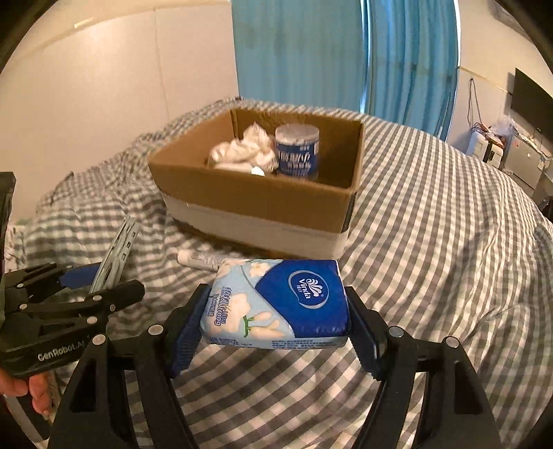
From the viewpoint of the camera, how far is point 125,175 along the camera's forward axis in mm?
391

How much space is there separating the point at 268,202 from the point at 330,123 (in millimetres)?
184

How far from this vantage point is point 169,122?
59.2 cm

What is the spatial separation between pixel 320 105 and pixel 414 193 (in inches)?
52.38

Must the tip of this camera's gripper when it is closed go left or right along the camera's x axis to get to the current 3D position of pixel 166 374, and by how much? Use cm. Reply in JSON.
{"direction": "left", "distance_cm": 3.8}

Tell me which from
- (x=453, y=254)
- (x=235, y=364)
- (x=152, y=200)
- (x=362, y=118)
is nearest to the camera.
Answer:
(x=235, y=364)

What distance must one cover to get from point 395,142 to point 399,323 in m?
0.391

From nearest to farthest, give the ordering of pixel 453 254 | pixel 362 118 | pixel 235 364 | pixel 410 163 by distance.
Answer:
pixel 235 364 < pixel 453 254 < pixel 410 163 < pixel 362 118

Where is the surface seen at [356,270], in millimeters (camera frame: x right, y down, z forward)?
(86, 41, 215)

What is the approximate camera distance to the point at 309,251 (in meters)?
0.199

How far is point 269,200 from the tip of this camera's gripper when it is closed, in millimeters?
73

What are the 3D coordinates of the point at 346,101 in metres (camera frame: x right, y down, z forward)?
(0.612, -1.144, 1.547)

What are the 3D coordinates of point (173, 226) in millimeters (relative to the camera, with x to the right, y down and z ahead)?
(-143, -8, 272)

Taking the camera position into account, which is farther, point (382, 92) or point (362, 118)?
point (382, 92)

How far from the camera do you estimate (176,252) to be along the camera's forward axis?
243mm

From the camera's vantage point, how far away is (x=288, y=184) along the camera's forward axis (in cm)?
15.2

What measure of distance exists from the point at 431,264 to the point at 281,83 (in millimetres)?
1166

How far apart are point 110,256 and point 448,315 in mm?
321

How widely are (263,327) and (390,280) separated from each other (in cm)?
16.7

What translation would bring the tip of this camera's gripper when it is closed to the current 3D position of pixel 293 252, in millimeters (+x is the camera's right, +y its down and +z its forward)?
(15, -17, 78)

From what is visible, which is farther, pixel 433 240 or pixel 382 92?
pixel 382 92

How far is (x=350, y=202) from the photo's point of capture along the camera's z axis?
0.476 ft

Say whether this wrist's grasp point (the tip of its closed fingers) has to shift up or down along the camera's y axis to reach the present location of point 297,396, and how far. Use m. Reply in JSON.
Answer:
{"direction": "down", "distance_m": 0.090}

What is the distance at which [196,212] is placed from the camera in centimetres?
21.3

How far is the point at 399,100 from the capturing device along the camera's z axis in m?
1.556

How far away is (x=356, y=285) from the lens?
203 millimetres

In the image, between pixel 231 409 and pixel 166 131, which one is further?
pixel 166 131
